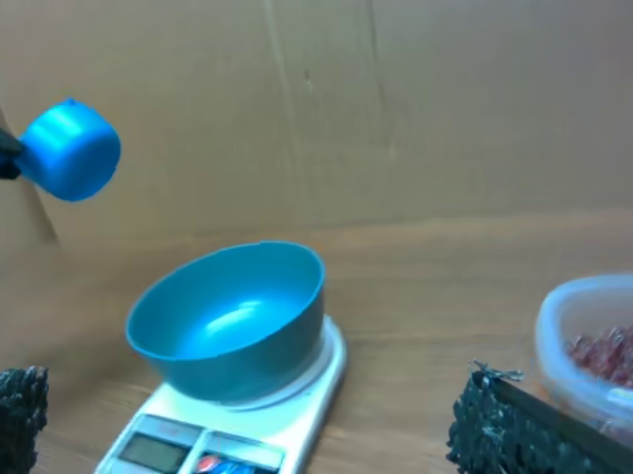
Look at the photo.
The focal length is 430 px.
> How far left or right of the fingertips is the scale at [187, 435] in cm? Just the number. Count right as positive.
-5.4
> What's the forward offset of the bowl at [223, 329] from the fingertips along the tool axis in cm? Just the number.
26.8
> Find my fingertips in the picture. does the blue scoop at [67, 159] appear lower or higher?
higher
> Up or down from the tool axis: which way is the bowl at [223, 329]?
down
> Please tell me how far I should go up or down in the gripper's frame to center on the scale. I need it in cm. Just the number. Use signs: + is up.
-20.7
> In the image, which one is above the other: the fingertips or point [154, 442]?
the fingertips
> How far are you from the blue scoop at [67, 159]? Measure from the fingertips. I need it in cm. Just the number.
32.0
